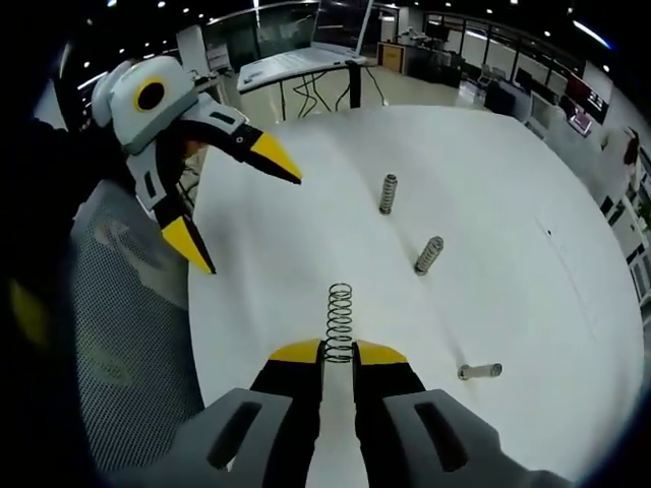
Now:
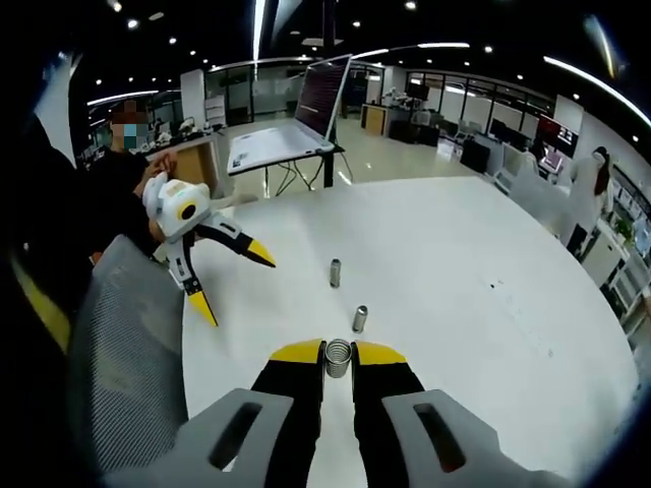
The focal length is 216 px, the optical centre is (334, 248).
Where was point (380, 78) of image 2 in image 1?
[395, 19]
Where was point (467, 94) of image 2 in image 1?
[490, 40]
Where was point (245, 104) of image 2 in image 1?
[251, 50]
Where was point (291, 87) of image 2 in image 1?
[299, 30]
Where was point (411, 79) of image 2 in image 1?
[429, 21]
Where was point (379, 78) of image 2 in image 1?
[394, 19]
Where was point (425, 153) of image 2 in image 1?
[447, 93]
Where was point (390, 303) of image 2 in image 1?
[452, 237]
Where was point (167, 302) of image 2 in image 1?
[164, 252]
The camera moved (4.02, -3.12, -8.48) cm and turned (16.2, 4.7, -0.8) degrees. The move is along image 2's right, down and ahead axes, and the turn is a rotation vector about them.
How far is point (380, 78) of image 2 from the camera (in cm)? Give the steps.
In image 1: (395, 19)
Lens distortion: too large to triangulate
Depth by eye ≈ 463.7 cm
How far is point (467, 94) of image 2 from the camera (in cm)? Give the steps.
In image 1: (490, 40)
Lens distortion: too large to triangulate
Depth by eye ≈ 378.6 cm
